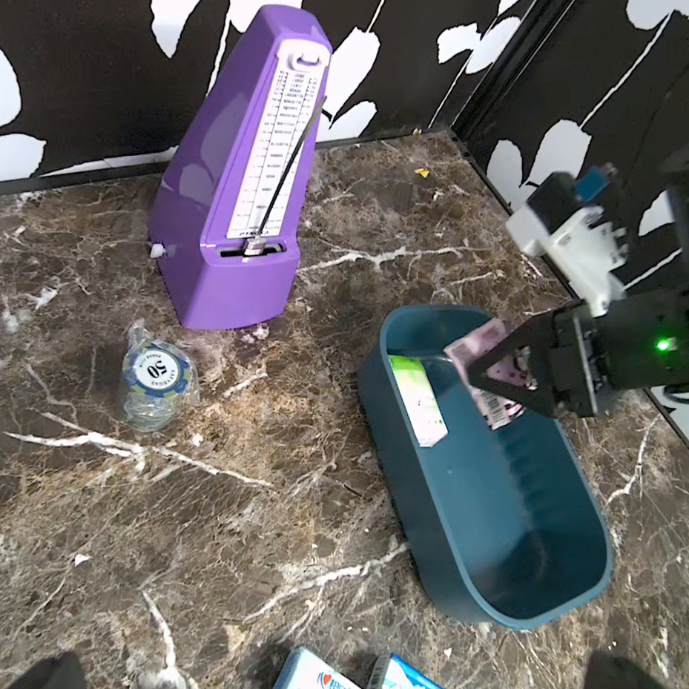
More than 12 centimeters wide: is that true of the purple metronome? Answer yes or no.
No.
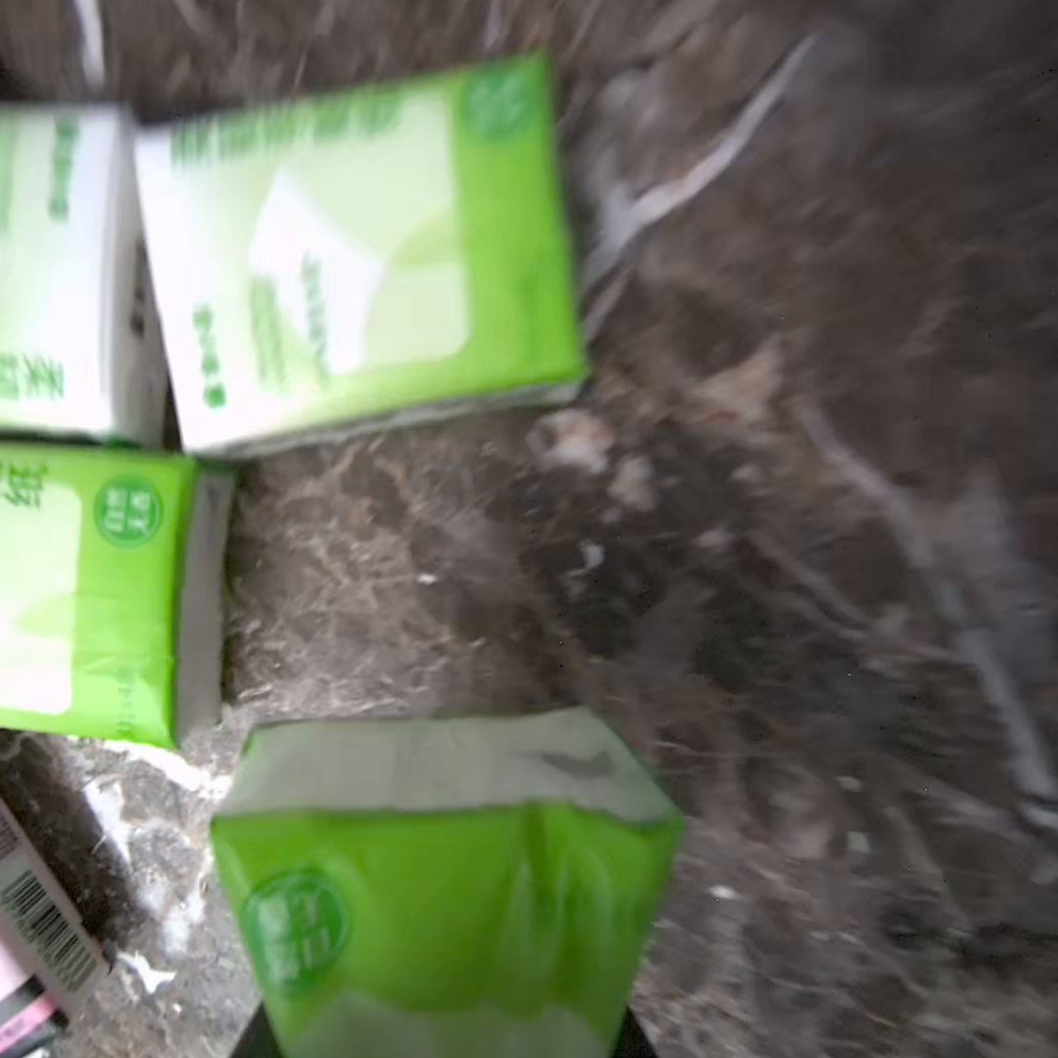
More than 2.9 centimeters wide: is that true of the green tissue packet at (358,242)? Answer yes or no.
Yes.
